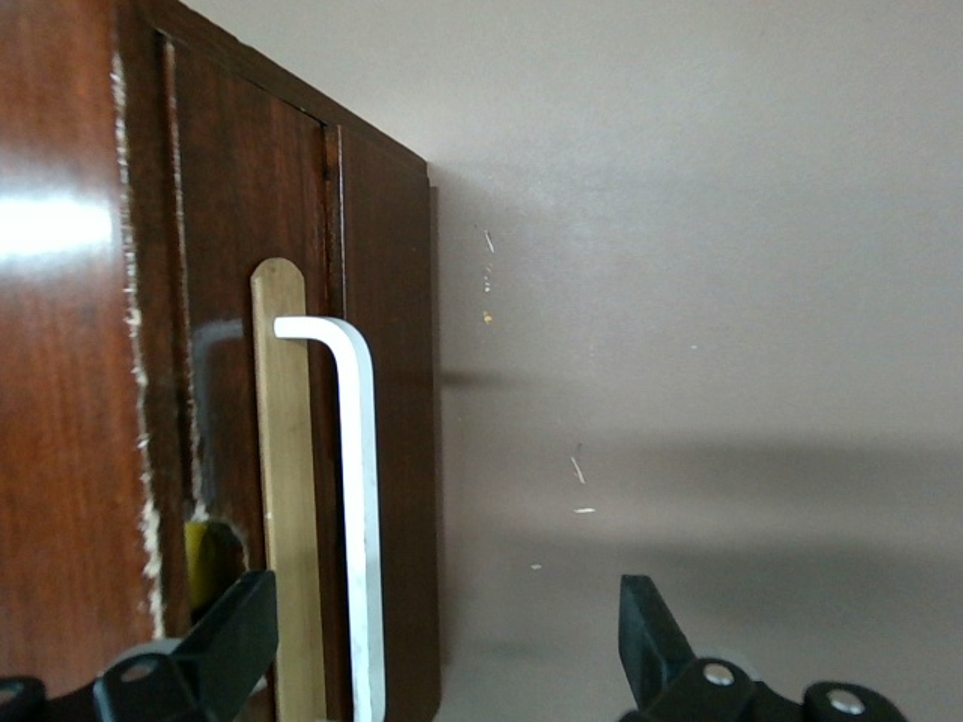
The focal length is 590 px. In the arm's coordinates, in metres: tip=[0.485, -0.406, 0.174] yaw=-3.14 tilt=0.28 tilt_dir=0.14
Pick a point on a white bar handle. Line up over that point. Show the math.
White bar handle: at (346, 342)
Where the gripper would land: (556, 434)
Error right in the picture ≈ -0.045 m
Error up in the picture ≈ 0.066 m
Picture right, in the arm's axes = (cos(yaw), sin(yaw)) = (cos(-3.14), sin(-3.14)) = (-1.000, -0.002)
Picture up, in the arm's axes = (-sin(yaw), cos(yaw)) = (0.002, -1.000)
Move = error right * picture right + error up * picture up = -0.045 * (-1.000, -0.002) + 0.066 * (0.002, -1.000) = (0.045, -0.066) m
Goal = tip + move = (0.485, -0.406) + (0.045, -0.066) = (0.530, -0.472) m
Distance to move = sqrt(0.045^2 + (-0.066)^2) = 0.080 m
Lined up before moving (within 0.02 m)? 0.080 >= 0.02, so no
